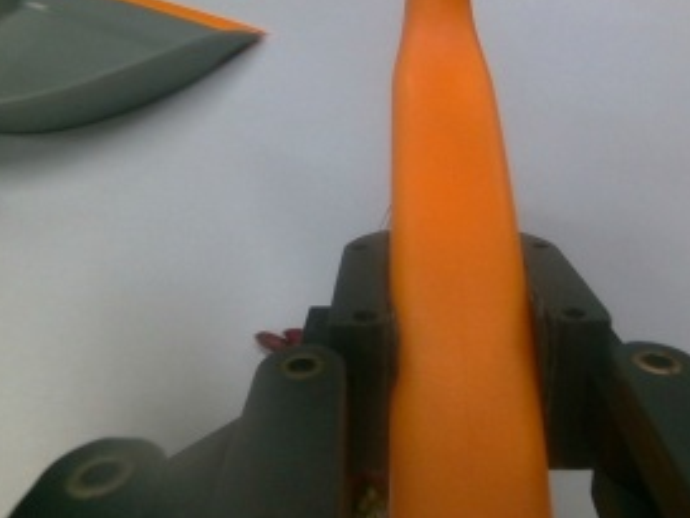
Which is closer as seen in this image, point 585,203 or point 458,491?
point 458,491

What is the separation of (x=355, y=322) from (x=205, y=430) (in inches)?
4.53

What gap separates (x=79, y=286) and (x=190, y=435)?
0.270ft

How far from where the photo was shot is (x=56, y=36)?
1.108 feet

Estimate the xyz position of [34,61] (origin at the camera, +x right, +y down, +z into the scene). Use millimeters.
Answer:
(-175, -112, 323)

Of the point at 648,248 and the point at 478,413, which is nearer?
the point at 478,413

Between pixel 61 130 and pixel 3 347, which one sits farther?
pixel 61 130

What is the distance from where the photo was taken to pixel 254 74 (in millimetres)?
289

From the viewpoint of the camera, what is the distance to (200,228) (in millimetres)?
227

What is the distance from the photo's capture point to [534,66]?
259 millimetres

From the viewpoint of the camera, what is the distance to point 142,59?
10.30 inches

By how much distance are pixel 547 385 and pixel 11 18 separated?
40.2 cm

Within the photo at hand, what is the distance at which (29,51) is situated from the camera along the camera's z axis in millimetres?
331

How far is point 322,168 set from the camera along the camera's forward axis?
238 millimetres

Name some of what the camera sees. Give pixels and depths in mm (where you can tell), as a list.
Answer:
- dustpan [26,49]: 334 mm
- handle [456,233]

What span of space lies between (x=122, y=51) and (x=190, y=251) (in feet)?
0.53

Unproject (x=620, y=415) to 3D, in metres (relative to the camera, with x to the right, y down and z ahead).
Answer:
(0.032, 0.018, 0.061)

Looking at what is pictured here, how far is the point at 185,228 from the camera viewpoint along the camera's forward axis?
0.23 meters
